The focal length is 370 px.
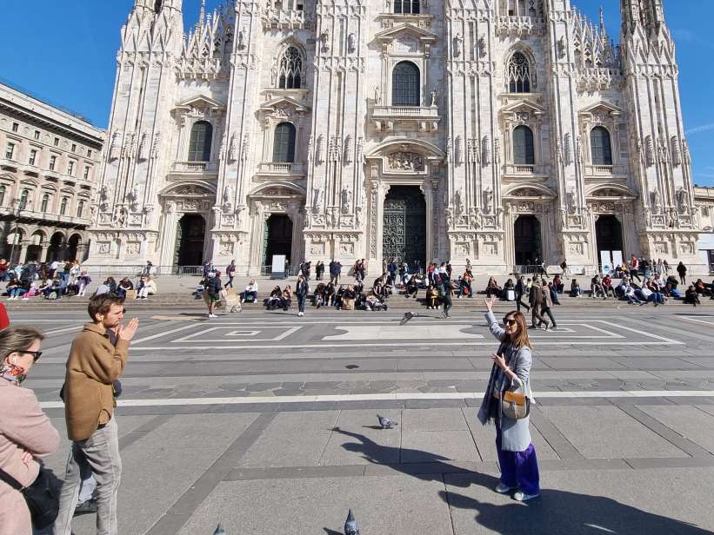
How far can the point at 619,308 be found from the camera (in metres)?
14.4

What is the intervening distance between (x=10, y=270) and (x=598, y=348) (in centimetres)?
3007

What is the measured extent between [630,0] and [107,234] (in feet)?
122

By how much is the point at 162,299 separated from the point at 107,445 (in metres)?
17.0

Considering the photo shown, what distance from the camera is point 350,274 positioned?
21160mm

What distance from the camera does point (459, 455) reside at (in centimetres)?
324

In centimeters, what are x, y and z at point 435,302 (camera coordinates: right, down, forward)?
(345, 149, 1546)

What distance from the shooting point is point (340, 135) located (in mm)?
23541

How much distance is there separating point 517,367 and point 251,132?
81.6 ft

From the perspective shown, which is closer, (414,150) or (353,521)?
(353,521)

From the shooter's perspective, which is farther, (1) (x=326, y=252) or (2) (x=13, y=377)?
(1) (x=326, y=252)

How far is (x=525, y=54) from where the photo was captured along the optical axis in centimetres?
2426

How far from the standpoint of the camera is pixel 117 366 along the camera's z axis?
2685 mm

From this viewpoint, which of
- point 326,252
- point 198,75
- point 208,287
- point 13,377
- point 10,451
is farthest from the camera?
point 198,75

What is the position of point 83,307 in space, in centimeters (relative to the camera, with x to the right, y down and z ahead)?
(-1110, 166, 1779)

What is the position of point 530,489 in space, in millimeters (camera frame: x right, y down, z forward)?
(1258, 1591, 2496)

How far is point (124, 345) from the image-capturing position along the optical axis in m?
2.87

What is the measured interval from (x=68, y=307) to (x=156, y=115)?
13482mm

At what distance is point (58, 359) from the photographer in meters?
7.87

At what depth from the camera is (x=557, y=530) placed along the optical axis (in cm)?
218

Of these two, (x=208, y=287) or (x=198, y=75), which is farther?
(x=198, y=75)

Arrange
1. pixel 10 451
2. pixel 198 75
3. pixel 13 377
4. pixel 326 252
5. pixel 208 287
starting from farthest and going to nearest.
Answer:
pixel 198 75 > pixel 326 252 > pixel 208 287 > pixel 13 377 > pixel 10 451

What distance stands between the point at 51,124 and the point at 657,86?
50.4 metres
